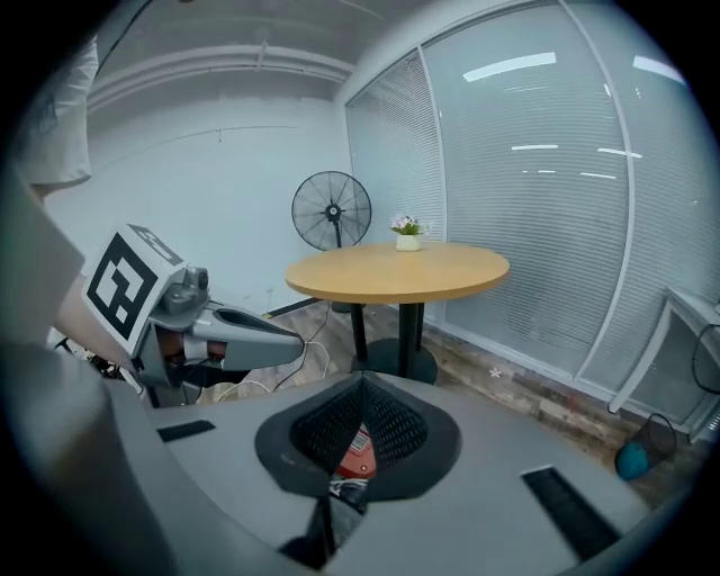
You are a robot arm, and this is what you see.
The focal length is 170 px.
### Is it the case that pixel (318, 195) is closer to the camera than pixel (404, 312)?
no

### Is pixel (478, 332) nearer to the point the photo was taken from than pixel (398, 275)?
no

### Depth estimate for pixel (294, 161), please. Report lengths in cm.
roughly 149.9 centimetres

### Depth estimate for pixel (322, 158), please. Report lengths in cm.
roughly 163.7 centimetres

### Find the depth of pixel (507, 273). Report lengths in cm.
roughly 42.9 centimetres

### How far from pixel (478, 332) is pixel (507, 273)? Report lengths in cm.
roughly 89.7 centimetres

